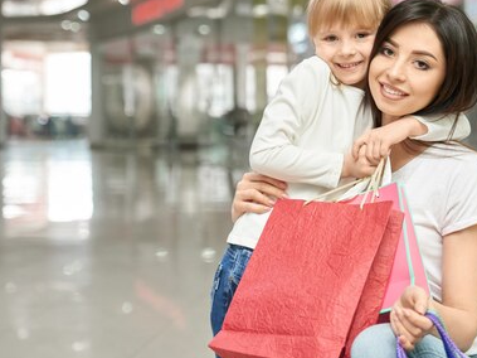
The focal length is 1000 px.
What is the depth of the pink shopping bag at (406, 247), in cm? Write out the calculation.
Edges: (353, 197), (388, 312)
Physical size: about 18.3 cm
Apparent size = sqrt((388 - 353)^2 + (312 - 197)^2) = 120 px
Distance from the camera = focal length * physical size / apparent size = 1000 * 18.3 / 120 = 152.5 cm
